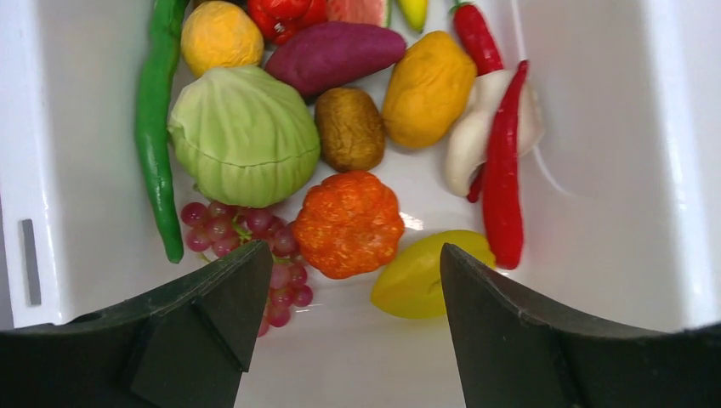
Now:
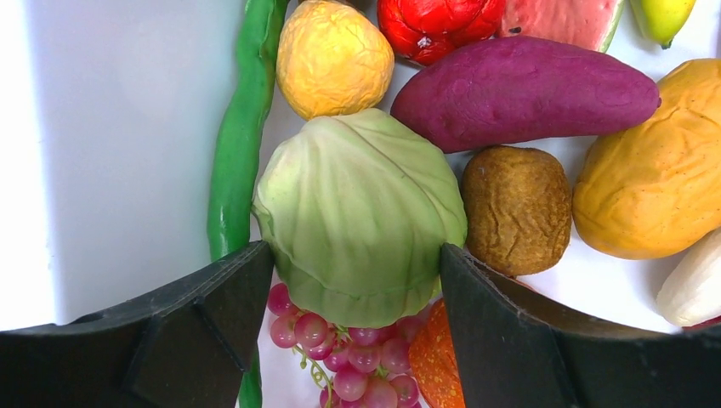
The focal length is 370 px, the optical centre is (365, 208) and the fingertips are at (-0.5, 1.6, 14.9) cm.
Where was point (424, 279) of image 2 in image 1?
[287, 157]
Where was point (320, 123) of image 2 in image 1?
[213, 70]
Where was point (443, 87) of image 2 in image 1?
[292, 50]
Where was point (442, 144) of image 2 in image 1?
[297, 86]
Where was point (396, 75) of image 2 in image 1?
[266, 52]
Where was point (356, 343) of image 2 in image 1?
[253, 233]
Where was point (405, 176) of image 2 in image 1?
[270, 96]
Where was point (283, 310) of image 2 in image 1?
[195, 221]
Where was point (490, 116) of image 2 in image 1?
[321, 62]
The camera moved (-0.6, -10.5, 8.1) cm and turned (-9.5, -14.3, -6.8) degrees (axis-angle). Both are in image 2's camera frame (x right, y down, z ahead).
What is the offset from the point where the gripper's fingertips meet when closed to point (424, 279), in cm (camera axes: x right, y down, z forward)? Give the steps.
Same point in image 1: (287, 157)
Lens distortion: small
With the camera's turn undone = (287, 157) rotated by (9.5, 14.3, 6.8) degrees = (390, 90)
Shift in y = 90 - 279 = -189 px
Pixels from centre = 90 - 208 = -118 px
Depth = (focal length * move down - pixels from centre * move ahead) / shift = (370 * (-10.5) - (-118) * 8.1) / (-189) = (-3885 - (-955.8)) / (-189) = -2929.2 / (-189) = 15.5 cm
Right of the camera = (x - centre x) * depth / focal length = (424 - 365) * 15.5 / 370 = 2.5 cm
Down from the camera = (y - centre y) * depth / focal length = (279 - 208) * 15.5 / 370 = 3.0 cm
From the fingertips = (right, down, depth) - fingertips = (2.5, 3.0, 15.5) - (-0.5, 1.6, 14.9) = (3.0, 1.4, 0.6) cm
If I closed now, would that point be between the fingertips? maybe
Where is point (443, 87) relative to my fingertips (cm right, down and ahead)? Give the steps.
Same point in image 1: (292, 50)
Lens distortion: small
With the camera's turn undone = (292, 50) rotated by (9.5, 14.3, 6.8) degrees = (407, -29)
Shift in y = -29 - 87 = -116 px
Pixels from centre = -29 - 208 = -237 px
Depth = (focal length * move down - pixels from centre * move ahead) / shift = (370 * (-10.5) - (-237) * 8.1) / (-116) = (-3885 - (-1919.7)) / (-116) = -1965.3 / (-116) = 16.9 cm
Right of the camera = (x - centre x) * depth / focal length = (443 - 365) * 16.9 / 370 = 3.6 cm
Down from the camera = (y - centre y) * depth / focal length = (87 - 208) * 16.9 / 370 = -5.5 cm
From the fingertips = (right, down, depth) - fingertips = (3.6, -5.5, 16.9) - (-0.5, 1.6, 14.9) = (4.1, -7.1, 2.0) cm
If I closed now, would that point be between the fingertips? no
